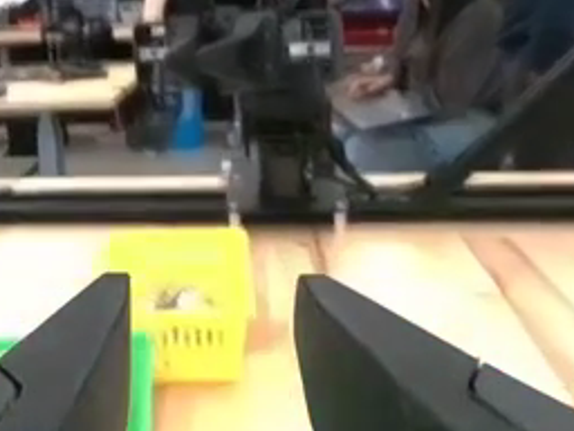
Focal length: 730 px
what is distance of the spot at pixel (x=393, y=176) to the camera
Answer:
93.5cm
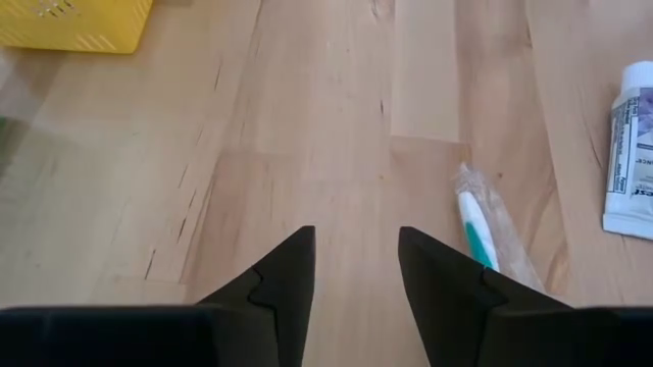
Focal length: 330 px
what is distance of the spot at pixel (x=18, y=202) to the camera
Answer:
16.7cm
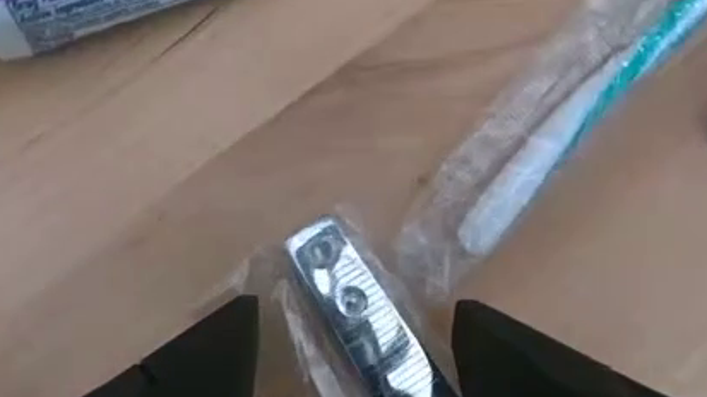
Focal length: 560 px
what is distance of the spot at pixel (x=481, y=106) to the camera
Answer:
12.6cm
